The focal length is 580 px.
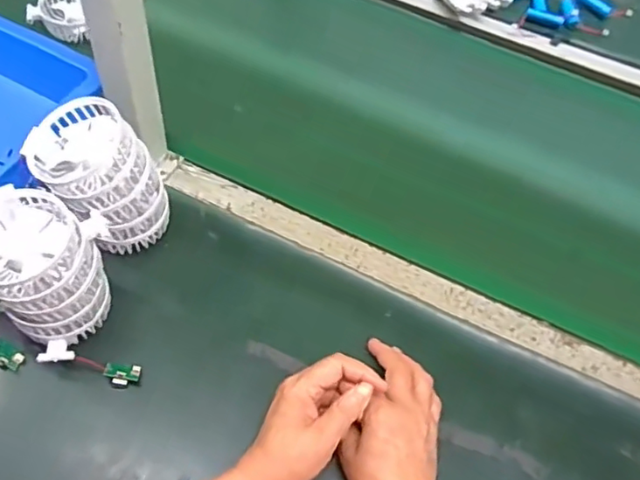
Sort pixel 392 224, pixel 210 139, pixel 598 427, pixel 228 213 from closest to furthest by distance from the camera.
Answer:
pixel 598 427 < pixel 228 213 < pixel 210 139 < pixel 392 224

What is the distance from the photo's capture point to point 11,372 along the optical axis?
1.617 ft

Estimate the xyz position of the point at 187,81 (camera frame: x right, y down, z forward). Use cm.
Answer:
(-15.5, -18.1, 67.7)

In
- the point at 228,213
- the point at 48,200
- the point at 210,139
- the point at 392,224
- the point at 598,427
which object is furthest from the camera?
the point at 392,224

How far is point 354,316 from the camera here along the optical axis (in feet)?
1.843

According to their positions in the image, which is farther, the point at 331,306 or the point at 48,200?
the point at 331,306

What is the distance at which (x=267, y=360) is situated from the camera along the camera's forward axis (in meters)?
0.538

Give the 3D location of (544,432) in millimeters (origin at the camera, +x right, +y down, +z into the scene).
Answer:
(193, 169, 511)

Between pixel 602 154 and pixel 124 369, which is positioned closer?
pixel 124 369

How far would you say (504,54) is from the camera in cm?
81.4

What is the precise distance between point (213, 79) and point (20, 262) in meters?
0.352

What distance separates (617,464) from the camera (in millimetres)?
503

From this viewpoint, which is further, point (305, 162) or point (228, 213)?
point (305, 162)

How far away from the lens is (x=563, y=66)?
815 mm

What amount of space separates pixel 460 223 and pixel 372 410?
0.403 metres

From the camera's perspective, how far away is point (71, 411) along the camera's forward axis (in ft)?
1.583

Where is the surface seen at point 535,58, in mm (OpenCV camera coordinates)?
(278, -234, 818)

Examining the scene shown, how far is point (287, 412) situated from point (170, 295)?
0.639 ft

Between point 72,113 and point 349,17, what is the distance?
1.403 ft

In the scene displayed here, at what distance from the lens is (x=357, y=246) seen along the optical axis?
1.992ft

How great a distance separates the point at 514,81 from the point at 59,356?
64.9cm

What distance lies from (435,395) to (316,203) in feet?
1.110

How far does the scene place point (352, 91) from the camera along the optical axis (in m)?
0.774
